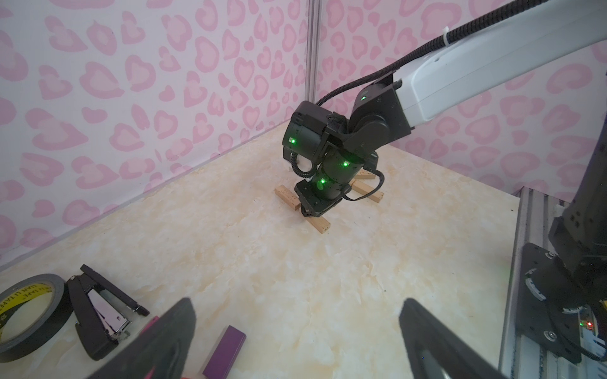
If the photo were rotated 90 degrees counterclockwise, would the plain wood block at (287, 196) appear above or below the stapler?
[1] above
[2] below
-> [1] above
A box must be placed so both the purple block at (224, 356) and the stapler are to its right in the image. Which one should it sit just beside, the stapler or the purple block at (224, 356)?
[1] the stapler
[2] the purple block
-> [1] the stapler
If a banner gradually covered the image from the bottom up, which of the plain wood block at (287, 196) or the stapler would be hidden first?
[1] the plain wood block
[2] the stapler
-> [2] the stapler
